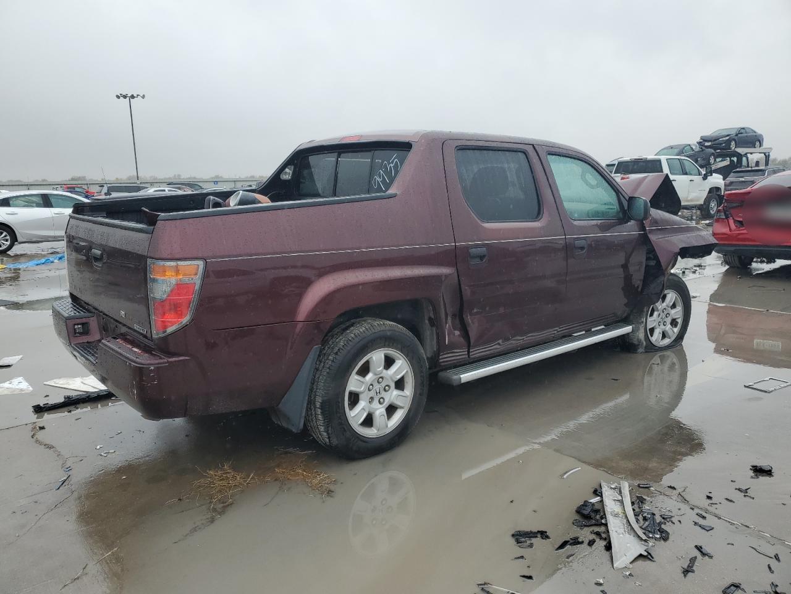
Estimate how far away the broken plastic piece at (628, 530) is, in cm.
258.6
